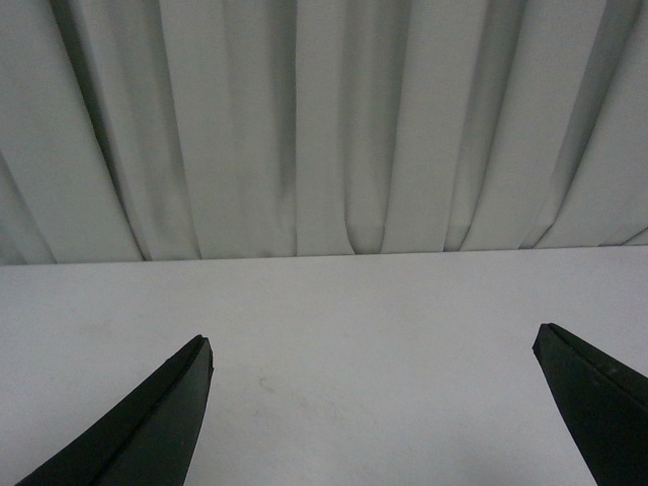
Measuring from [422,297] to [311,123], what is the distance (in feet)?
0.87

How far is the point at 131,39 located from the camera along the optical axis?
0.41 metres

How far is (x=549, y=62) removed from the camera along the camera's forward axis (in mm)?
429

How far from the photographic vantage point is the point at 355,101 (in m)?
0.46

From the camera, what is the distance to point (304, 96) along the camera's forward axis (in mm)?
430

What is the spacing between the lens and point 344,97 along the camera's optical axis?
44.7cm

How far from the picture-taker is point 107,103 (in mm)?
436

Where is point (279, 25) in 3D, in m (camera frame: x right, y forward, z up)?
(-0.046, 0.411, 0.228)

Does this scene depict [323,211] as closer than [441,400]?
No

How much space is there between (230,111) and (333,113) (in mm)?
115

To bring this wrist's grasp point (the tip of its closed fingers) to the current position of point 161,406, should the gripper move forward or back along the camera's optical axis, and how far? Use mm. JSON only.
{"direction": "back", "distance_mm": 25}

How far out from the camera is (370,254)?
597mm

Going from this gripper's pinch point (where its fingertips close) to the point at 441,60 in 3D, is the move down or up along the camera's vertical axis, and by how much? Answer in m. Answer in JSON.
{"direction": "up", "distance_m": 0.219}

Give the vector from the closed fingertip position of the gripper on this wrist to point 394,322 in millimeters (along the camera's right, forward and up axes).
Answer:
(78, 393, -69)

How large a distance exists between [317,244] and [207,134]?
0.668 feet

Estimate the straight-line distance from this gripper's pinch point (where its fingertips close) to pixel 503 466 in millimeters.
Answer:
319

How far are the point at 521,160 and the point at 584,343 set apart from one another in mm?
467

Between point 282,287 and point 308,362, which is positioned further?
point 282,287

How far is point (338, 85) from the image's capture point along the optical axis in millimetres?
429

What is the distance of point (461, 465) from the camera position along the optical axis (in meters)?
0.34

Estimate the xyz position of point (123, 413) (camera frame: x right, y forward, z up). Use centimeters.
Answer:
(-3.6, 7.2, -3.0)

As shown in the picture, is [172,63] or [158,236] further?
[158,236]

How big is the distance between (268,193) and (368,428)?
29.8cm

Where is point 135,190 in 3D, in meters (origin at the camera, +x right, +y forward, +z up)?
(-0.236, 0.500, 0.071)

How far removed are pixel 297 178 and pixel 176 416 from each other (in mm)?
427
